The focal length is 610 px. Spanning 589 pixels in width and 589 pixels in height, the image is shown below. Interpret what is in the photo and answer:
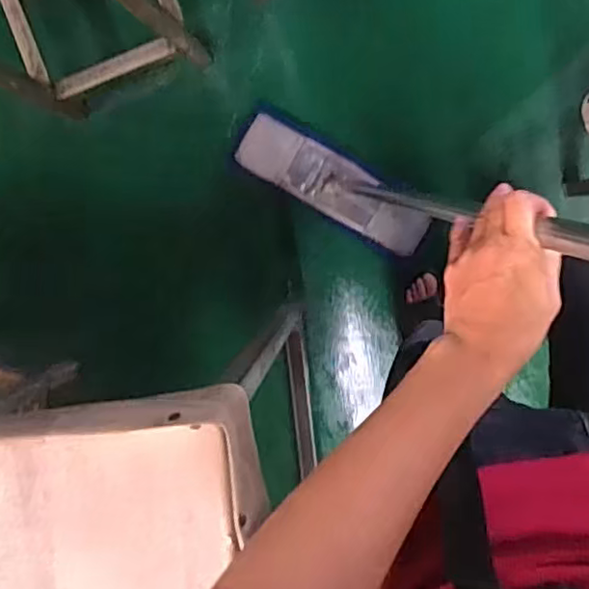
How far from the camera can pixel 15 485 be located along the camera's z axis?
47.9 centimetres

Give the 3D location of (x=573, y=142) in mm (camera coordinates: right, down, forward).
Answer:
(539, -301, 1111)

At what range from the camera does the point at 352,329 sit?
1.241m

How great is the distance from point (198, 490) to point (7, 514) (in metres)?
0.140

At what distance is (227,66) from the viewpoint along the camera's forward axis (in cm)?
116.0

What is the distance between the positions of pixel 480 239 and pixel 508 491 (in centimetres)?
15.7

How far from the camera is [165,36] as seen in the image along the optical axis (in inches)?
39.15

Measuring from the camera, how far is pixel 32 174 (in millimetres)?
1369

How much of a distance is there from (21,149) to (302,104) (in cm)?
61.9

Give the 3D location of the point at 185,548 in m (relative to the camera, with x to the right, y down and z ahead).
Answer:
(-0.073, 0.170, 0.467)

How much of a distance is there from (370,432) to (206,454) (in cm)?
14.5

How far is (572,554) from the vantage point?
330mm

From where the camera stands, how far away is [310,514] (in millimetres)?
341

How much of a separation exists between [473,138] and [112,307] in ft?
3.058

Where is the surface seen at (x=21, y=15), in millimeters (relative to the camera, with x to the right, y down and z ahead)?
(-498, -522, 1091)

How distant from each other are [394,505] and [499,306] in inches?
5.24

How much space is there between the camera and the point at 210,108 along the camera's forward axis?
3.922 feet

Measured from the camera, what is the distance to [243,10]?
3.676 ft
